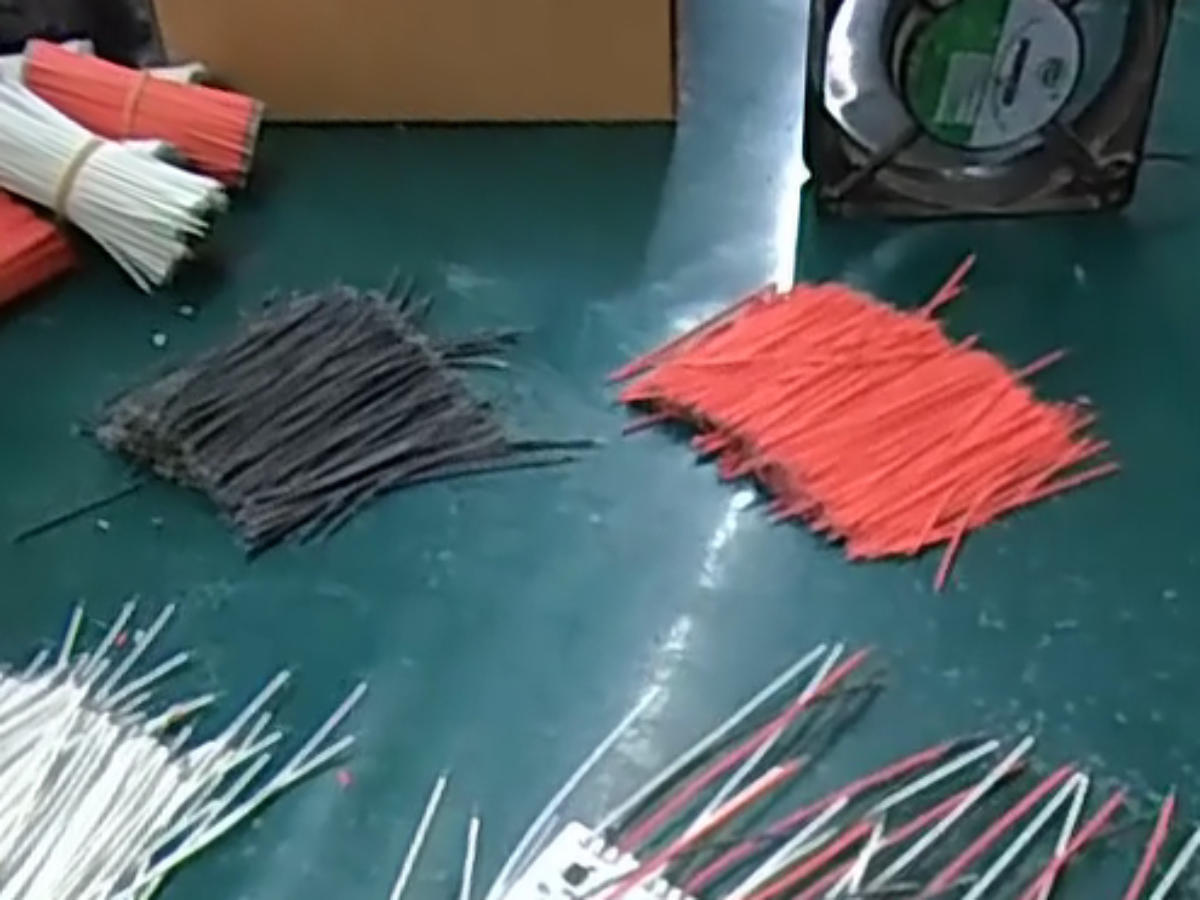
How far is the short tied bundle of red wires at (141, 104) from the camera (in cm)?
56.7
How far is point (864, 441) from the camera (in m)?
0.45
